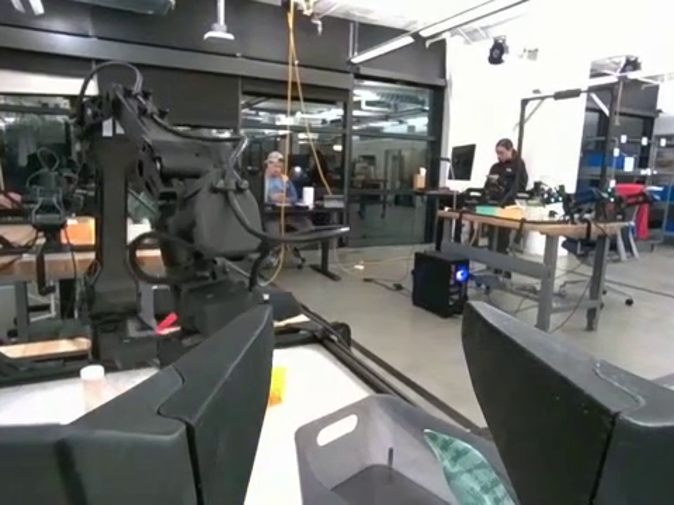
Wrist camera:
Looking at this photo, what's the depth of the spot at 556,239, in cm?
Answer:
About 331cm from the camera.
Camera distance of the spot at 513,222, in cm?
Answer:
Depth: 334cm.
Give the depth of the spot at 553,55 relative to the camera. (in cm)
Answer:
It's 512cm away.
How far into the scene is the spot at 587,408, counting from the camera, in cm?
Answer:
The camera is 6cm from the spot at 587,408.
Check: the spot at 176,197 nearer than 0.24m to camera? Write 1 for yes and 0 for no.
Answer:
0
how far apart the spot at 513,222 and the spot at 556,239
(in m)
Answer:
Best guess: 0.33m.
